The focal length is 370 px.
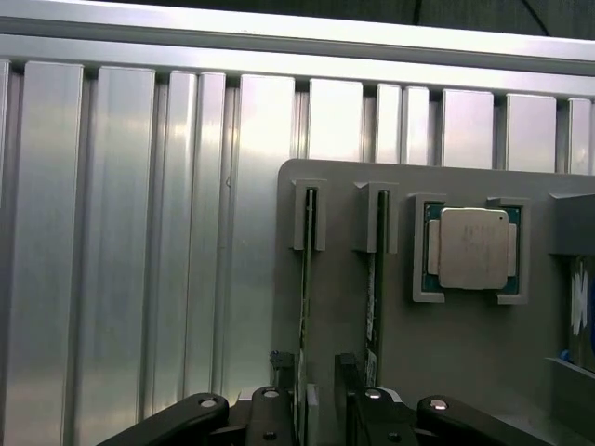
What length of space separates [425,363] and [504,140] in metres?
0.140

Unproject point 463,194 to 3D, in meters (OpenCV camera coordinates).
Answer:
(0.095, -0.019, 0.207)

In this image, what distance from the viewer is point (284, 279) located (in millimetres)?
201

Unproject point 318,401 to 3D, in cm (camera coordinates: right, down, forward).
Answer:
(1.2, 9.4, 19.5)

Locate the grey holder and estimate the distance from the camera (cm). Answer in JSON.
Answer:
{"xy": [345, 195], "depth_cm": 20.4}

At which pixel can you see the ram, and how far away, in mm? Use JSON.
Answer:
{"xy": [306, 280], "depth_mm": 182}

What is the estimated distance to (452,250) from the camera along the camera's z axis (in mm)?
193

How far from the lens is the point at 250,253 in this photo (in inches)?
7.97

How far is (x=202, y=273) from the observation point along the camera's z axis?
0.201 metres

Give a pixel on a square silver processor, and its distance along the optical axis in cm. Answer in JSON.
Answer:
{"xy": [469, 245], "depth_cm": 19.3}

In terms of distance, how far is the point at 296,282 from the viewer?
0.201 metres

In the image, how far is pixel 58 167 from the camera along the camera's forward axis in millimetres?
197

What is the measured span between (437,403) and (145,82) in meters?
0.206

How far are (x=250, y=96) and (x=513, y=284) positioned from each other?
0.586ft

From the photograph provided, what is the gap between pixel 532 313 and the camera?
0.209m

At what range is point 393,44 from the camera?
213 mm

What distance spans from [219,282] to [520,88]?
211 millimetres
